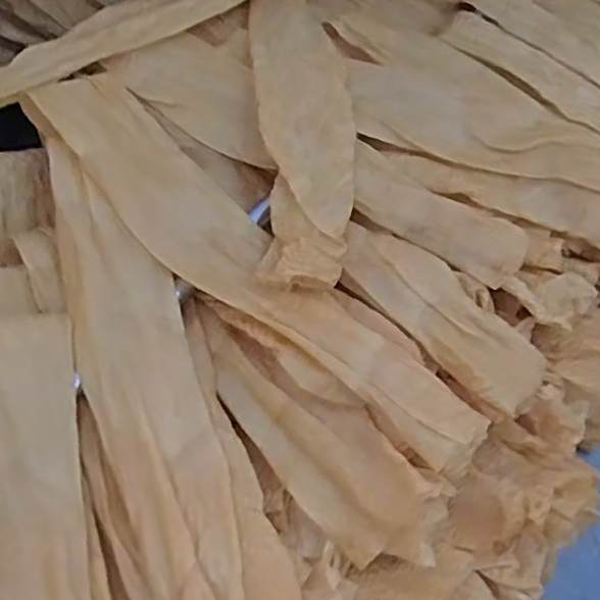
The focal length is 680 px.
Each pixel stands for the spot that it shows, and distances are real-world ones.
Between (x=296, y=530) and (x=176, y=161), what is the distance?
0.857 ft

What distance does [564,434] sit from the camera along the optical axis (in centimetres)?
46.6

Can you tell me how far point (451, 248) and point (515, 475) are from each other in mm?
165

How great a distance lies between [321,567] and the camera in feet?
1.358

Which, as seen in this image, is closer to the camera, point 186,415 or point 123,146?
point 186,415

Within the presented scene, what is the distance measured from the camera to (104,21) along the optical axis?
1.709 feet

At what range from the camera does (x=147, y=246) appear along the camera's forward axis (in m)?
0.450

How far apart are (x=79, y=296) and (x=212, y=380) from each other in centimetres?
9.9

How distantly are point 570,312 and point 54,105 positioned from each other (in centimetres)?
38.2

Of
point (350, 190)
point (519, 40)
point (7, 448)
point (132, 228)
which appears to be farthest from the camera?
point (519, 40)

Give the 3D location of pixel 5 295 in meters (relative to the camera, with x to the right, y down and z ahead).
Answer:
(-0.185, -0.003, 0.437)

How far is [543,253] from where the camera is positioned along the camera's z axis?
0.504m

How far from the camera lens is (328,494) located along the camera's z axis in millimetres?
419

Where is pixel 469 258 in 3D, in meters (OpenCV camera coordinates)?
(0.123, -0.030, 0.486)

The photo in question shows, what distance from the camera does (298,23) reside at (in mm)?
583

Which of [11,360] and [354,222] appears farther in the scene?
[354,222]

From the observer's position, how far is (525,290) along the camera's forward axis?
0.478 m

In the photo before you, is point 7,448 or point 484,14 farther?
point 484,14

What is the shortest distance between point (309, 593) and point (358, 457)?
0.083 metres

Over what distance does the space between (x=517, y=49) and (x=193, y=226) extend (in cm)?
36.1

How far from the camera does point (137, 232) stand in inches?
17.68

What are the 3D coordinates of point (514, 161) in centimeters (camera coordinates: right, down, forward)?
(17.4, -11.2, 53.7)

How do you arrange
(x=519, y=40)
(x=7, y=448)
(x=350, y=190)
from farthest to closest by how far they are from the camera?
(x=519, y=40)
(x=350, y=190)
(x=7, y=448)
